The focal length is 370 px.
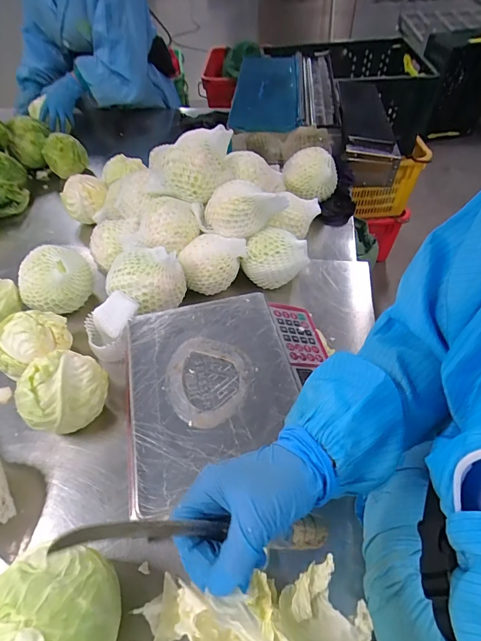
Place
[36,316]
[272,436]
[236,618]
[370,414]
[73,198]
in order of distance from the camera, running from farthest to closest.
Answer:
[73,198], [36,316], [272,436], [370,414], [236,618]

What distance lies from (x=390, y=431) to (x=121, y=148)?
1.650m

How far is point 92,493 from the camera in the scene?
526 mm

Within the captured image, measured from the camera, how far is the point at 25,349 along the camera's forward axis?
589 millimetres

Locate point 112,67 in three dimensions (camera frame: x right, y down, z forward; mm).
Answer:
(-411, -811, 1178)

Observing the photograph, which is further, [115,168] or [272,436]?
[115,168]

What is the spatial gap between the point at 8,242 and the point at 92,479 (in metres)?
0.723

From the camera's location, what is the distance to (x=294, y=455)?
0.254 meters

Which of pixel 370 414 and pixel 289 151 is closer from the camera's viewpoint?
pixel 370 414

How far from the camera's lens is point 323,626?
414 mm

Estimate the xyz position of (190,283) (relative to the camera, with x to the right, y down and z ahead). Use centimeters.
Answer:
(-9.8, -7.3, 72.1)

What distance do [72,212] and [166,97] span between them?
0.769 metres

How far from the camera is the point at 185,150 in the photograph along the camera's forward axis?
697 millimetres

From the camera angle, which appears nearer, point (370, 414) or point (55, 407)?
point (370, 414)

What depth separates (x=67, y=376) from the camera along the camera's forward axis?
0.534 metres

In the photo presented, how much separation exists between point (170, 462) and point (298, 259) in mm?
448

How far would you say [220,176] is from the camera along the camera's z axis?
729 millimetres

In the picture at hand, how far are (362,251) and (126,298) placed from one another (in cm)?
82.7

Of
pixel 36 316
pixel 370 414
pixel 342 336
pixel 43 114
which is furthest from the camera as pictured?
pixel 43 114

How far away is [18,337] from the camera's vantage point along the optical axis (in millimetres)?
590

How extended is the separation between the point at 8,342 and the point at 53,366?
0.397 feet

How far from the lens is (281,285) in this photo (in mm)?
776

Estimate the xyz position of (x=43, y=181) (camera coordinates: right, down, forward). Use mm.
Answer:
(-623, -442, 1168)
